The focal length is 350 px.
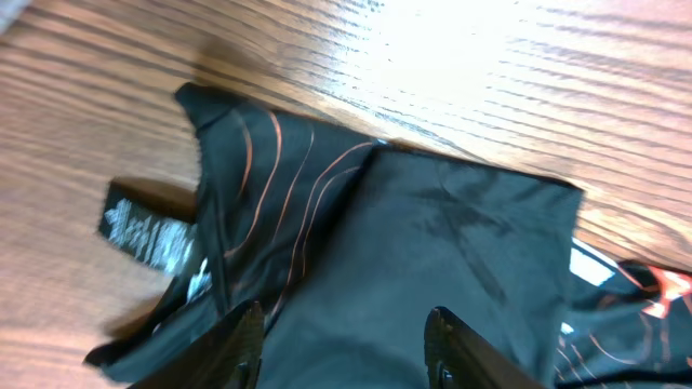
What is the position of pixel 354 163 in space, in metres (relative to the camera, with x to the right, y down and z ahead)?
(0.003, -0.014, 0.160)

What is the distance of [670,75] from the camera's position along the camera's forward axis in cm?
15.5

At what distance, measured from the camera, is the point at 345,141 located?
0.155 metres

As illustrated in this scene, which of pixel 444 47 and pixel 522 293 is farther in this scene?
pixel 522 293

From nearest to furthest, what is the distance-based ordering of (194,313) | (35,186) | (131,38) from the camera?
(131,38) < (35,186) < (194,313)

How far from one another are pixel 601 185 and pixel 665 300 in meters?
0.095

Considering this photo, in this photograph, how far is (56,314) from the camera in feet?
0.596

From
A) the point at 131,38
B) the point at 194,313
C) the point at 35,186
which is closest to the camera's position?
the point at 131,38

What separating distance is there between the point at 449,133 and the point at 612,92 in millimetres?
76

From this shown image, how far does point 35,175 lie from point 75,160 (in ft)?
0.064

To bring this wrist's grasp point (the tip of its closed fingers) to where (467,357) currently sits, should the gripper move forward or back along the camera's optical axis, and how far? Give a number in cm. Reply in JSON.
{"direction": "back", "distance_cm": 3.0}

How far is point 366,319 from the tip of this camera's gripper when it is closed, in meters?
0.096

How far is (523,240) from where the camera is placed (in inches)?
7.26

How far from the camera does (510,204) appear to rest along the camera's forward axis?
17.6cm

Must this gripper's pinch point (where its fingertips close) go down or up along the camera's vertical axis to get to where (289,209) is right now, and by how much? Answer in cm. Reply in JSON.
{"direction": "up", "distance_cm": 2.7}

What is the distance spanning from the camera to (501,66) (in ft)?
0.486

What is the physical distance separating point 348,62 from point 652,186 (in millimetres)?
167

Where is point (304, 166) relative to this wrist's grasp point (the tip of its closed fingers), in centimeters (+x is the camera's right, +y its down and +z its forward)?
(-1.8, -4.6, 6.2)

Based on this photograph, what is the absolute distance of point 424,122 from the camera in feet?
0.510

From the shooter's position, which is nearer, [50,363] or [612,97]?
[612,97]

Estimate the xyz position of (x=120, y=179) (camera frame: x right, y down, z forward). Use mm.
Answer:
(-101, -7, 156)

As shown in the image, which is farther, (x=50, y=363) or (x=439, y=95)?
(x=50, y=363)

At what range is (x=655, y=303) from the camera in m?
0.204

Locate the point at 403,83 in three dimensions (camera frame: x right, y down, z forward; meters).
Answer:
(0.024, -0.047, 0.148)

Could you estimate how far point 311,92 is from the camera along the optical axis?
14.7cm

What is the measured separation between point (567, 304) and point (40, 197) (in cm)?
27.3

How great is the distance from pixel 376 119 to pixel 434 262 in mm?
80
